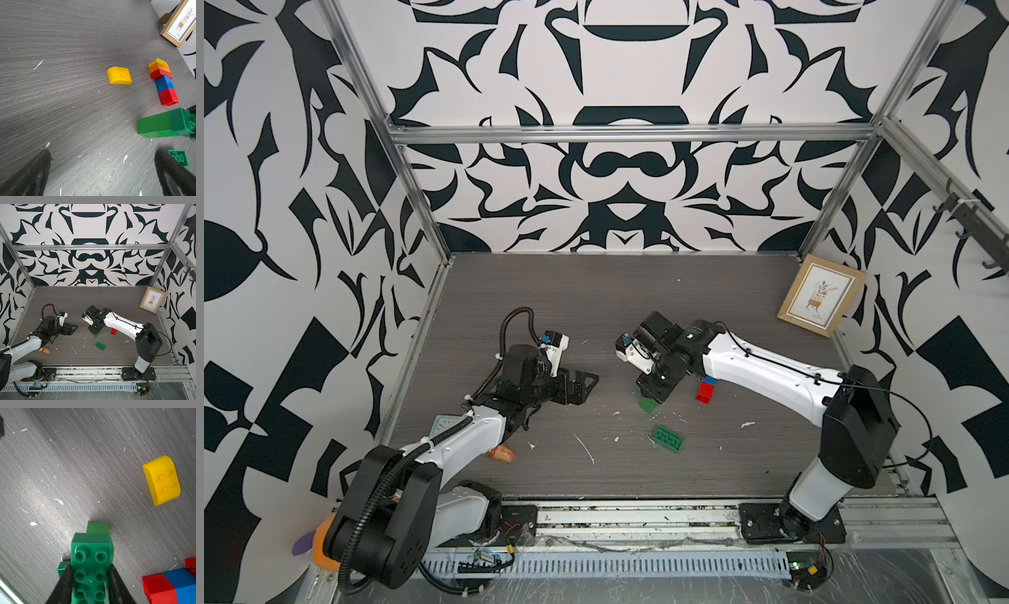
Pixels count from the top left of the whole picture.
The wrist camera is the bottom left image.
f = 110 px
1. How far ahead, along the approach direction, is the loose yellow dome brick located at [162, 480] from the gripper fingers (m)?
0.086
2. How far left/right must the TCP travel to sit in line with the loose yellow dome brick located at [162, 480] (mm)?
right: 94
